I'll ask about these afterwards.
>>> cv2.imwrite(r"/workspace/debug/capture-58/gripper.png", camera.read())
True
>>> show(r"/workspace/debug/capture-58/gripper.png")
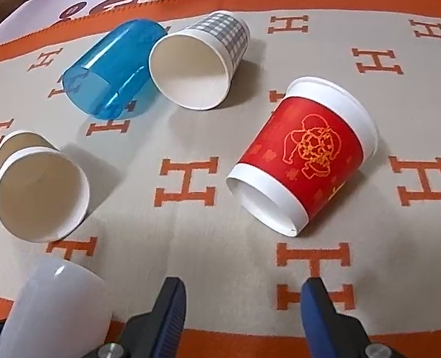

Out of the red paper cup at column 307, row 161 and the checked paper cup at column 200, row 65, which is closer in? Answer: red paper cup
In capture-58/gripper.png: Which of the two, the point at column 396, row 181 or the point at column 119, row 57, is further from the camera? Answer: point at column 119, row 57
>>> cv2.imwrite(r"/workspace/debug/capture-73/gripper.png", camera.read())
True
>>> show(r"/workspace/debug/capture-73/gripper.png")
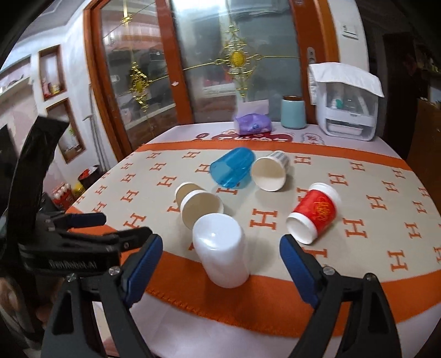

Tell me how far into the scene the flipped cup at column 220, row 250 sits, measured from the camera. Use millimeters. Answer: 147
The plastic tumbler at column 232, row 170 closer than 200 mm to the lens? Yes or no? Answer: No.
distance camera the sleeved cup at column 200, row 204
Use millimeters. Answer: 262
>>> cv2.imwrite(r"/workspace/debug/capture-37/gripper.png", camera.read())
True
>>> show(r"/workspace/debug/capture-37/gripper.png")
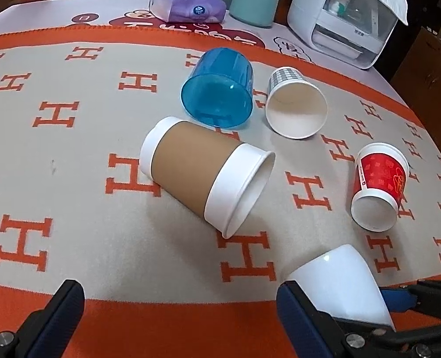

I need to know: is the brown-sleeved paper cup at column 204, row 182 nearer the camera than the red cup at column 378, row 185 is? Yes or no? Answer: Yes.
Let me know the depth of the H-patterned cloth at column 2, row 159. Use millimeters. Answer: 188
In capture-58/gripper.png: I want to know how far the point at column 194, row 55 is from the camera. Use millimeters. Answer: 264
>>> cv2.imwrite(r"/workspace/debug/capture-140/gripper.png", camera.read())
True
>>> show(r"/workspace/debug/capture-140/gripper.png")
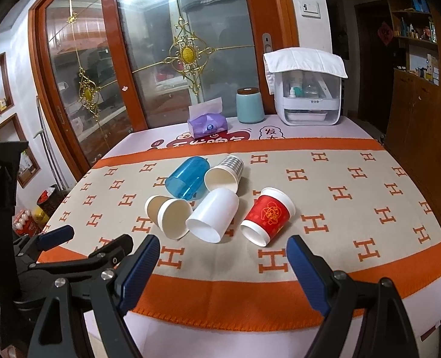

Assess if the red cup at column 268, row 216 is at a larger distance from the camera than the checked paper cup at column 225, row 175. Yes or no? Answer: No.
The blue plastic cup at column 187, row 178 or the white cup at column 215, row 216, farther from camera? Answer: blue plastic cup
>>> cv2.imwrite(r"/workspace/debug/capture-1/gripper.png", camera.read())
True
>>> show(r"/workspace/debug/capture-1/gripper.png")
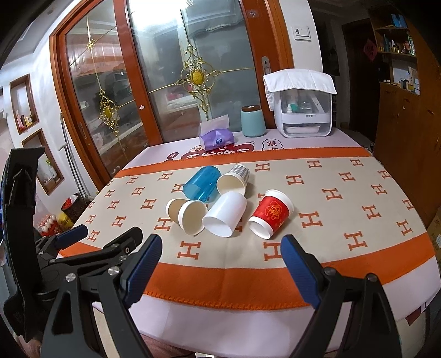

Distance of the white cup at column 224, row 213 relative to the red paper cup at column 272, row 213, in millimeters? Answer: 88
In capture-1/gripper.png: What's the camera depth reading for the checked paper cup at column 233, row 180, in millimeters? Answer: 397
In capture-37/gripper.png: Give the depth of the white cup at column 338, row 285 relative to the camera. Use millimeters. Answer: 147
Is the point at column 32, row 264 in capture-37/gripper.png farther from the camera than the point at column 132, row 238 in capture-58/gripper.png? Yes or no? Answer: No.
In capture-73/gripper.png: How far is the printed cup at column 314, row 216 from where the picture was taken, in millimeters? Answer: 200
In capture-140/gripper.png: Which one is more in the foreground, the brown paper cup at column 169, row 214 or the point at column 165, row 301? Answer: point at column 165, row 301
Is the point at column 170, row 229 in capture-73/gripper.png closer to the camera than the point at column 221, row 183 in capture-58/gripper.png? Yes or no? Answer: No.
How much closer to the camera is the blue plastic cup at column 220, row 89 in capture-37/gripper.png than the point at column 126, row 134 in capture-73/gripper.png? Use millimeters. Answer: 930
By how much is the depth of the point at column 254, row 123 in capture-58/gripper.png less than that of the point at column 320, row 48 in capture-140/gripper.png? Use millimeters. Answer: 281
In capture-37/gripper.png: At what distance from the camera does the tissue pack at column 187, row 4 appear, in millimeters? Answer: 452
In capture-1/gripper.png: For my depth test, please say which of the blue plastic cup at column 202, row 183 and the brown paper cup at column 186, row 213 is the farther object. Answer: blue plastic cup
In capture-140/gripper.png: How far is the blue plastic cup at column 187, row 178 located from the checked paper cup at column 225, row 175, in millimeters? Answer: 79
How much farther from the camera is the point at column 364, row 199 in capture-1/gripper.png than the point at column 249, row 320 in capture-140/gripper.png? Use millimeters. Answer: 125
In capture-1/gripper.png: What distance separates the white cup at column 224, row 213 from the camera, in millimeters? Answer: 315
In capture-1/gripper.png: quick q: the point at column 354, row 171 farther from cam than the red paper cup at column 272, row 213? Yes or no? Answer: Yes.
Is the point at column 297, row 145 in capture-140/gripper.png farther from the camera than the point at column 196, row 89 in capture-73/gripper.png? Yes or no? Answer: No.
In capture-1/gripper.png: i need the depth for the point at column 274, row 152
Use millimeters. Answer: 575
